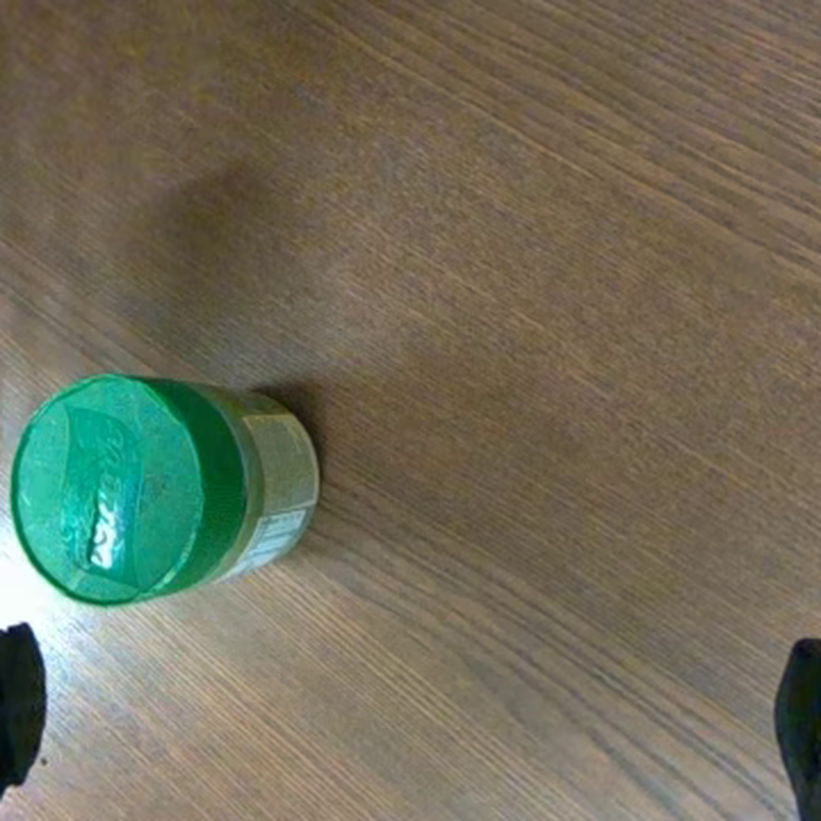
Q1. How much jaw opening does the green ribbed lid require (centimeters)? Format: JSON
A1. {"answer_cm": 6.9}

Q2. Depth estimate for the green ribbed lid, please. (in centimeters) Format: JSON
A2. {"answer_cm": 20.6}

